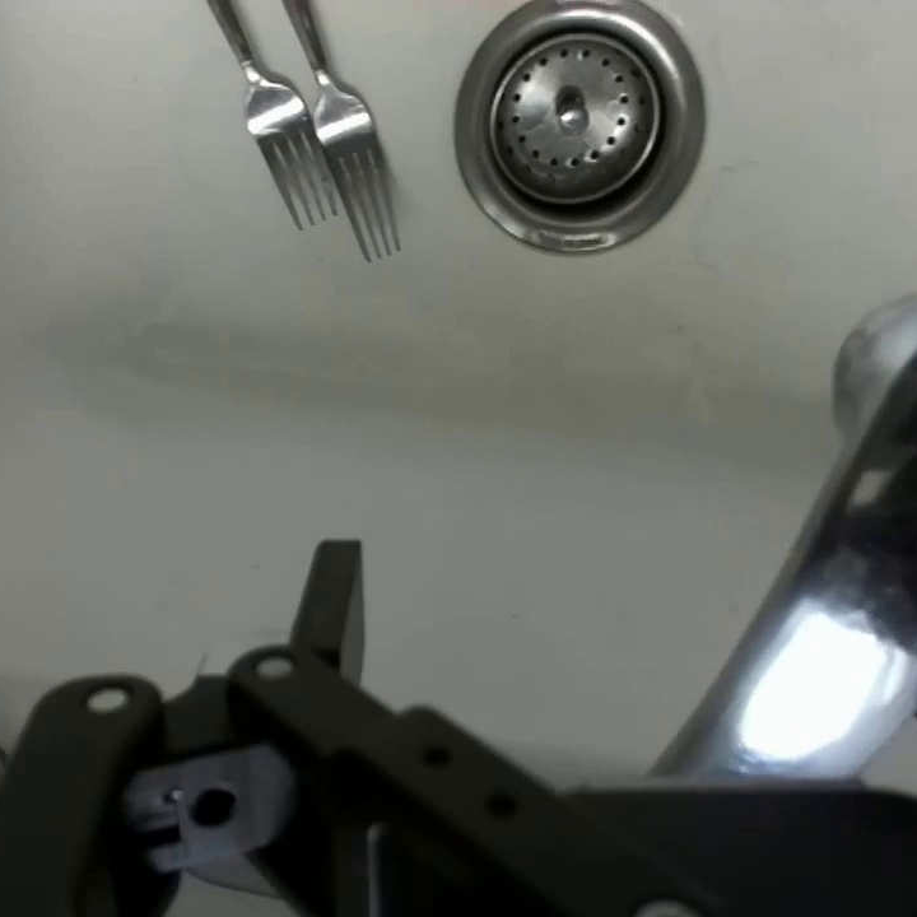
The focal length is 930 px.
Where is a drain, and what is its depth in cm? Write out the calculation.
Position in the image: (582, 93)
Edges: (455, 125), (703, 125)
Apparent size = 703 - 455 = 248 px
Physical size ~ 11.7 cm
Distance from the camera = focal length * physical size / apparent size = 930 * 11.7 / 248 = 43.9 cm
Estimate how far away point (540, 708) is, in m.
0.353
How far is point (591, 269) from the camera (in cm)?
46.5
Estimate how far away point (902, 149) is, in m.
0.432
